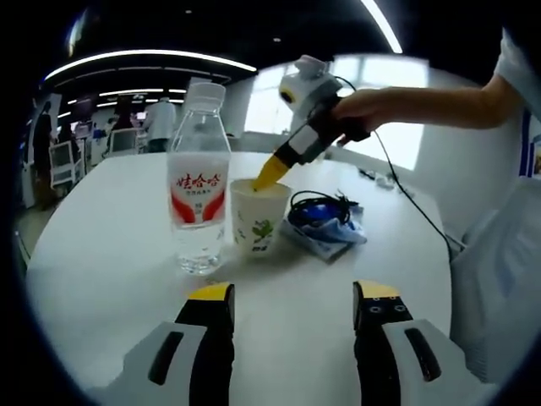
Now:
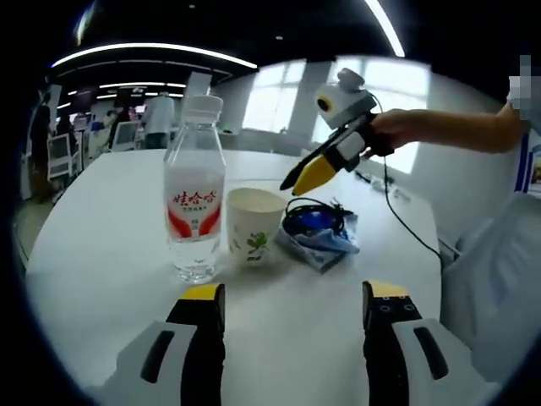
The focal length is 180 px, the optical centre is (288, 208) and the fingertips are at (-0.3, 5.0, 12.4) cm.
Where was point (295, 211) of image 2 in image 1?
[300, 205]
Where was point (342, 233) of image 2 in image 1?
[348, 224]
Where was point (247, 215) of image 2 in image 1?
[251, 201]
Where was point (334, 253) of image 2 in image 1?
[341, 244]
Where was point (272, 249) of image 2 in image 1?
[278, 239]
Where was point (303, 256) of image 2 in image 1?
[310, 247]
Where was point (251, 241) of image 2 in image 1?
[256, 229]
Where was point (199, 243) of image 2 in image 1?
[204, 229]
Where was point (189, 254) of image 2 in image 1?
[193, 241]
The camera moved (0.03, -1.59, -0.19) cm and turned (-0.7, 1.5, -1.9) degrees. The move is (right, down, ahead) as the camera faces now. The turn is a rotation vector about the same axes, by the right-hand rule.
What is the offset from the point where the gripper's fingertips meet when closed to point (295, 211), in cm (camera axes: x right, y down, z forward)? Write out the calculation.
In image 1: (300, 205)
Lens distortion: small
With the camera's turn undone = (300, 205) rotated by (0.7, -1.5, 1.9) degrees = (295, 203)
Disparity in y = 203 - 211 = -8 px, too small to triangulate
Estimated depth ≈ 32.5 cm
Right of the camera = (x - centre x) · depth / focal length = (295 - 288) · 32.5 / 180 = 1.3 cm
Down from the camera = (y - centre y) · depth / focal length = (211 - 208) · 32.5 / 180 = 0.5 cm
Offset = (right, down, depth) - fingertips = (1.3, 0.5, 32.5) - (-0.3, 5.0, 12.4) = (1.6, -4.5, 20.1) cm
Between the fingers? no
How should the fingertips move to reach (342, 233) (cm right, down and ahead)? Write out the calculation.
In image 1: (348, 224)
Lens distortion: small
With the camera's turn undone = (348, 224) rotated by (0.7, -1.5, 1.9) degrees = (342, 224)
Disparity in y = 224 - 233 = -9 px, too small to triangulate
Estimated depth ≈ 30.9 cm
Right of the camera ≈ 9.8 cm
Down from the camera ≈ 4.5 cm
Offset = (right, down, depth) - fingertips = (9.8, 4.5, 30.9) - (-0.3, 5.0, 12.4) = (10.1, -0.5, 18.5) cm
Between the fingers? no
